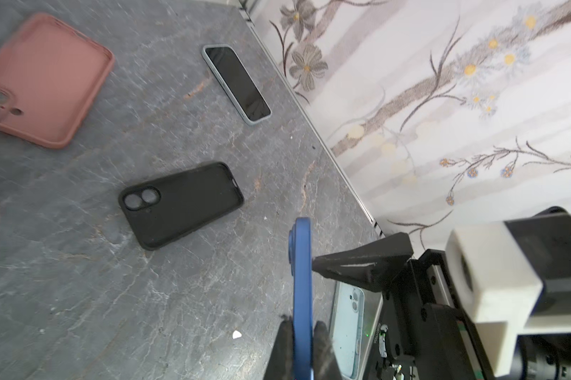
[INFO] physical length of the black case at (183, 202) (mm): 150
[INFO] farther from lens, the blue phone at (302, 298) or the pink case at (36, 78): pink case
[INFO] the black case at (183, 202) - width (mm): 76
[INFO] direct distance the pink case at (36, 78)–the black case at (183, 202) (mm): 187
